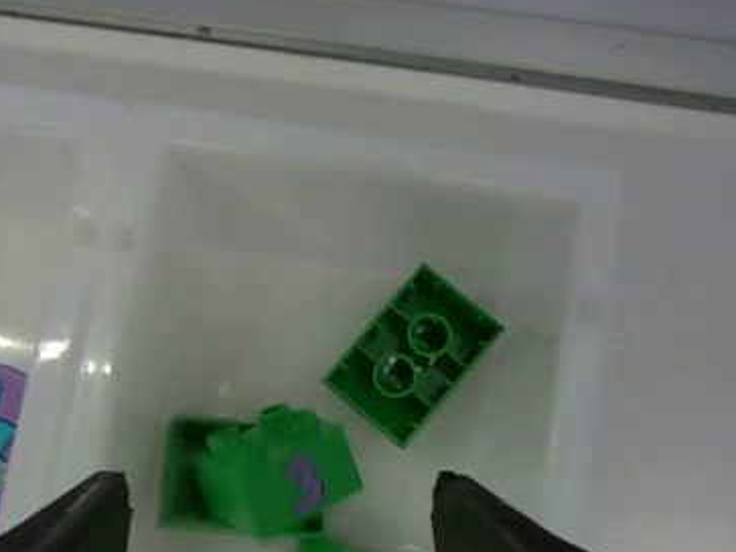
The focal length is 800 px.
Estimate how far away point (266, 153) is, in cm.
19.4
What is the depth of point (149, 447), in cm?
23.1
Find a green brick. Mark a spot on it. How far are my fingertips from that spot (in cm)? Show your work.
Where the fingertips would meet: at (277, 490), depth: about 14.9 cm
Green brick: at (430, 335), depth: about 24.4 cm
Forward = object depth - fingertip depth = 24.4 - 14.9 = 9.5 cm
Right of the fingertips: about 4.7 cm
Down from the fingertips: about -3.4 cm
Straight-line distance = sqrt(forward^2 + right^2 + down^2) = sqrt(9.5^2 + 4.7^2 + (-3.4)^2) = 11.1 cm
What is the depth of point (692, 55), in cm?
27.4
